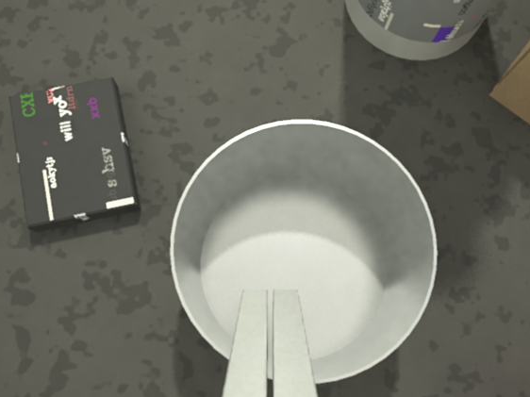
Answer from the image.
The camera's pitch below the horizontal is 74°.
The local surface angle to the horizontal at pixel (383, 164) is 89°.
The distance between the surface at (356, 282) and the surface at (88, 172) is 120 millimetres.
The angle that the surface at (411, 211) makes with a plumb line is 1°.
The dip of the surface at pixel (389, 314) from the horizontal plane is 83°.
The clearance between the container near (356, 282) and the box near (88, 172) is 28 millimetres.
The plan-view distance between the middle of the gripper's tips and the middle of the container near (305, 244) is 30 millimetres.
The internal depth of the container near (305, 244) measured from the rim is 46 millimetres.
